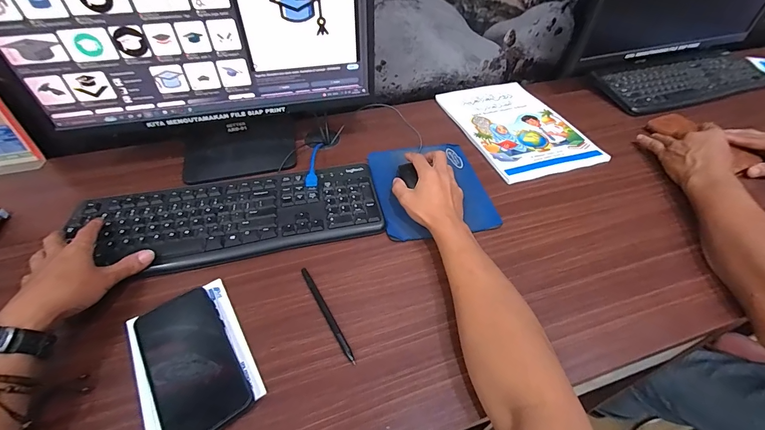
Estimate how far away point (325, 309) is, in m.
0.40
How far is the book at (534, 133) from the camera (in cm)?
68.1
